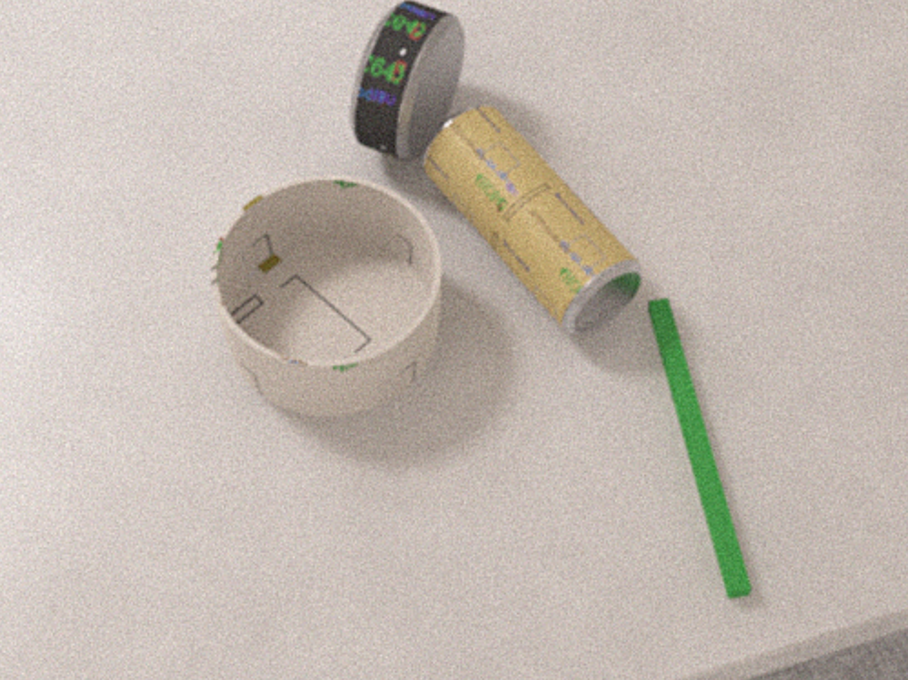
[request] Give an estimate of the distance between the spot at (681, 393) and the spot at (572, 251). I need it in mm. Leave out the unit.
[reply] 93
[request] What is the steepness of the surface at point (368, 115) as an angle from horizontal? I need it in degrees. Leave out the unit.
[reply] 73
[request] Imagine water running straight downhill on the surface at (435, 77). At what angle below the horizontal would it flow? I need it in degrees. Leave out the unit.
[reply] 90
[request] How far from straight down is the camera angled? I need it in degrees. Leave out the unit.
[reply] 31
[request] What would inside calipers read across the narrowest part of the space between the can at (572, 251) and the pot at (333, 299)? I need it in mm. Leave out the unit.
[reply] 32
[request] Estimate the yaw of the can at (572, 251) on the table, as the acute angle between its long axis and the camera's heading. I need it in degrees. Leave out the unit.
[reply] 36
